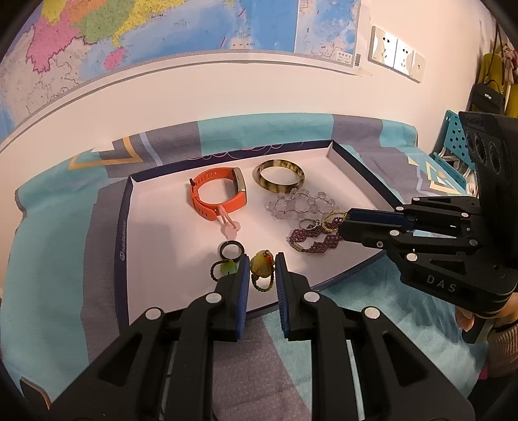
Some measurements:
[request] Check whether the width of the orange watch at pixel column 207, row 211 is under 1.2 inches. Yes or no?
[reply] no
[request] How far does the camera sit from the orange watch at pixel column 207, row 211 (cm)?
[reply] 19.0
